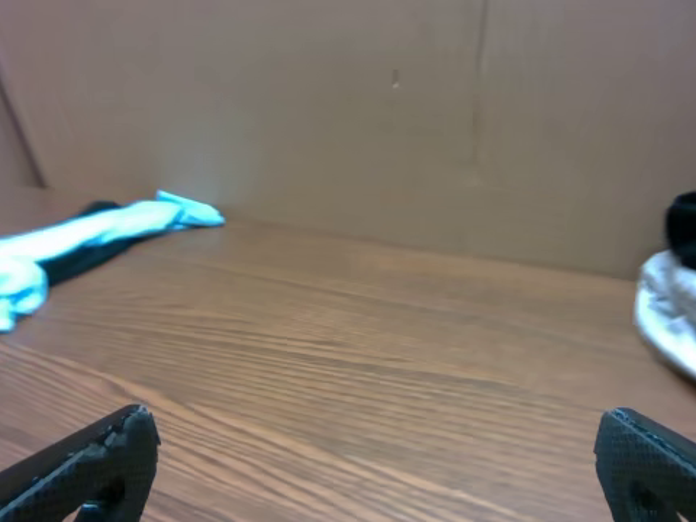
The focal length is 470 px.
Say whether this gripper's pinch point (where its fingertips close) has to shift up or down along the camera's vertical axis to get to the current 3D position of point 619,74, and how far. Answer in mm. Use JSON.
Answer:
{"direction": "up", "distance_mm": 228}

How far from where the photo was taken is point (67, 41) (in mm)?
760

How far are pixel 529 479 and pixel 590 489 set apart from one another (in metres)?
0.038

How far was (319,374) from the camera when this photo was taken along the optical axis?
0.413m

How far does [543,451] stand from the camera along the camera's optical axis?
1.063 ft

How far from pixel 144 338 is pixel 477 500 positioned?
1.120ft

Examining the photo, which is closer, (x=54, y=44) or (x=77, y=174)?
(x=54, y=44)

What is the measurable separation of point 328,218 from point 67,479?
2.098 ft

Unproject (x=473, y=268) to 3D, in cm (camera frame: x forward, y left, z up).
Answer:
(59.7, -16.2, -1.0)

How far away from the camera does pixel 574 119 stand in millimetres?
504

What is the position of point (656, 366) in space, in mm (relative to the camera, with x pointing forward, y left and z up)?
(405, -277, -95)

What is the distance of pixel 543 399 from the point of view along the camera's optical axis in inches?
14.70

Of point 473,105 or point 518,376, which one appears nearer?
point 518,376

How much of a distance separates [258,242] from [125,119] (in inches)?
12.81

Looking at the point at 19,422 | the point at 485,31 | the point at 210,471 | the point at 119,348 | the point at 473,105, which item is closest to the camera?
the point at 210,471

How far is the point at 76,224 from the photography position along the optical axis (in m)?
0.692

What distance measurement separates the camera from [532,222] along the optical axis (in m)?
0.577

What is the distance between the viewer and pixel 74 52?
0.764 meters

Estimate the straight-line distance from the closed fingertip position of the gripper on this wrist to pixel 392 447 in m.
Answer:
0.260

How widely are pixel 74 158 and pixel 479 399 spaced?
0.844m

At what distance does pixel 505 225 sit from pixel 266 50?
388 mm

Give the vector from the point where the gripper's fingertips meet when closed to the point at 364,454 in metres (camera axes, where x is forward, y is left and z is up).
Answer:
(0.235, -0.007, -0.101)

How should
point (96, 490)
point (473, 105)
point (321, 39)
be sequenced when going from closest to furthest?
point (96, 490) → point (473, 105) → point (321, 39)

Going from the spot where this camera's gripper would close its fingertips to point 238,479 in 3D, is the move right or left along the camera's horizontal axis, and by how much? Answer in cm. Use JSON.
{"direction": "left", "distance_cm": 7.7}

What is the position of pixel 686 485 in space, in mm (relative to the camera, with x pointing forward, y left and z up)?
(66, -50, -33)

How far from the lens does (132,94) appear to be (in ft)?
2.473
